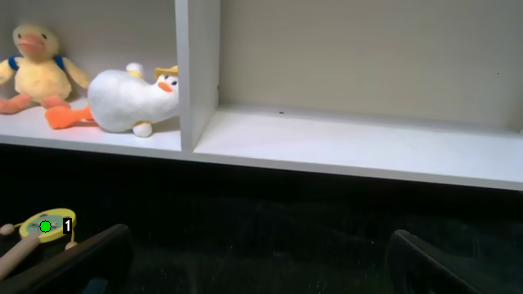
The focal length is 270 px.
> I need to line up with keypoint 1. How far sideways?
left by 0.241 m
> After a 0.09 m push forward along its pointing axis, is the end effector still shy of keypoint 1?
yes
